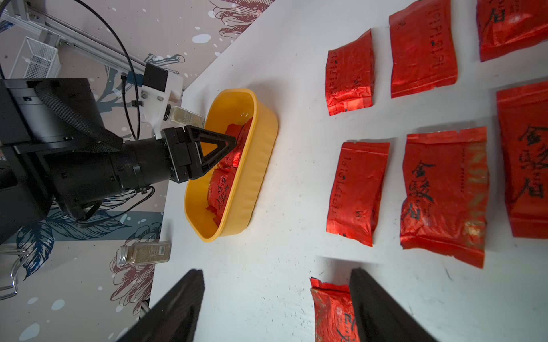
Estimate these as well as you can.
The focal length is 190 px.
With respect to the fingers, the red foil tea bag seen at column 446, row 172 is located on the right.
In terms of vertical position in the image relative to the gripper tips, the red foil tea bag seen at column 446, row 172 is further up.
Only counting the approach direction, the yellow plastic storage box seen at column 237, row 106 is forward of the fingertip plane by 34 cm.
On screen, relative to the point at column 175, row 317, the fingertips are higher.
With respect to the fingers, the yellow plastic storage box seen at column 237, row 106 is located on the left.
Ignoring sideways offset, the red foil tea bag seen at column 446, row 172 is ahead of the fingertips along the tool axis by 8 cm.
